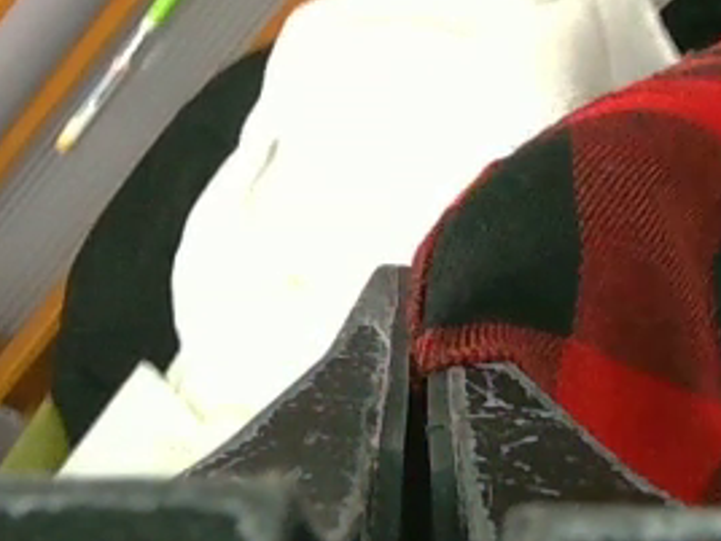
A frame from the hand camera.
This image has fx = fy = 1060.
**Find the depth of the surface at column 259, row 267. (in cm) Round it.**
59 centimeters

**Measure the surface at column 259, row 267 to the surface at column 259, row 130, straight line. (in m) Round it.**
0.08 meters

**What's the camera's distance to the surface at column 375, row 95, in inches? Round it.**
20 inches

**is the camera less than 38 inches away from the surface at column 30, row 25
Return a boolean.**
True

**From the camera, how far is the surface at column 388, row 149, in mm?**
500 millimeters

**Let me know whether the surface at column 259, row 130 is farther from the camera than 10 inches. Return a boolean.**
True

